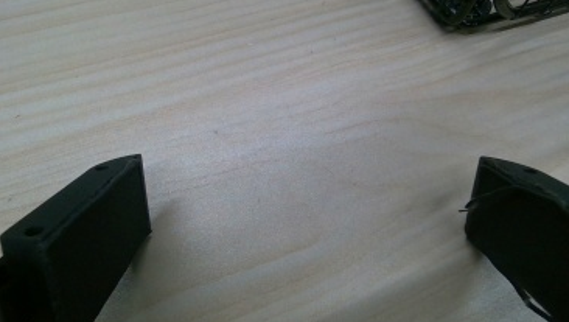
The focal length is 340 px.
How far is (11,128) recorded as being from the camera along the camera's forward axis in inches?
4.37

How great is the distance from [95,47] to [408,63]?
0.389 ft

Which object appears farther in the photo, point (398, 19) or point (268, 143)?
point (398, 19)

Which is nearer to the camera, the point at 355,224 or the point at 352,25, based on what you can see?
the point at 355,224

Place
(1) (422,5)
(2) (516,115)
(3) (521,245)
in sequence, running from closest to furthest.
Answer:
(3) (521,245) → (2) (516,115) → (1) (422,5)

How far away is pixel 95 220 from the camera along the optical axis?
6.6 cm

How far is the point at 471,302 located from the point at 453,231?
0.02 metres

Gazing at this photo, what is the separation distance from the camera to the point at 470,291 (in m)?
0.09

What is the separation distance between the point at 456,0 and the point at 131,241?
0.14 meters

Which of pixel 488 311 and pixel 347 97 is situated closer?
pixel 488 311

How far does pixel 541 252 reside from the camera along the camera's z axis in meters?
0.07

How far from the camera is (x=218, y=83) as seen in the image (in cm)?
12.0

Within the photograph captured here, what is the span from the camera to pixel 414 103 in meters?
0.12

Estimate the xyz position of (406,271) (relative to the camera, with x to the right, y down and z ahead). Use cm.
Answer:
(3.3, 3.0, 9.4)

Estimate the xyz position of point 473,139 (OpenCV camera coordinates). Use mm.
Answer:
(62, -7, 111)

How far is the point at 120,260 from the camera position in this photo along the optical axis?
0.07 metres

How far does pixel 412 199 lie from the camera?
10.2 centimetres

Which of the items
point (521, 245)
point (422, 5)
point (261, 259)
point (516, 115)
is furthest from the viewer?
point (422, 5)

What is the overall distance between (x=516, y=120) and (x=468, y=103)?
0.64 inches

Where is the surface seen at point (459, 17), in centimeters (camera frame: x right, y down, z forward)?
(6.5, -5.3, 12.5)

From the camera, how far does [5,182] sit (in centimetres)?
10.3

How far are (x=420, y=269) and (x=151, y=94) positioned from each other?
0.10 metres

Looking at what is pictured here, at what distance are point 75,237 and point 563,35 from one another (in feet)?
0.57
